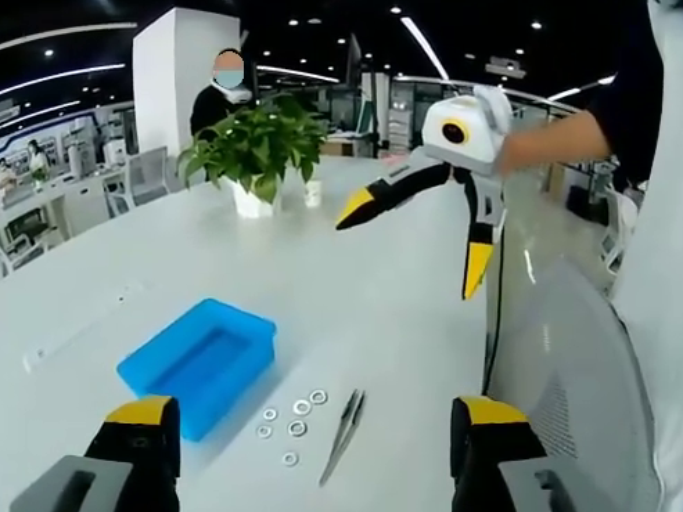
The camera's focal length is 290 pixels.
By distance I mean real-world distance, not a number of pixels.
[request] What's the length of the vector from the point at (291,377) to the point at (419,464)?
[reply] Roughly 17.6 cm.
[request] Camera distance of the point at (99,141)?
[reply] The point at (99,141) sits about 379.7 cm away.
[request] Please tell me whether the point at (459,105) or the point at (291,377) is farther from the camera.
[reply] Looks like the point at (291,377).
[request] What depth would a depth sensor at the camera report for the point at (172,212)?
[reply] The camera is 86.9 cm from the point at (172,212).
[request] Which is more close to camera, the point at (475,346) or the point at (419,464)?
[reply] The point at (419,464) is the nearer one.
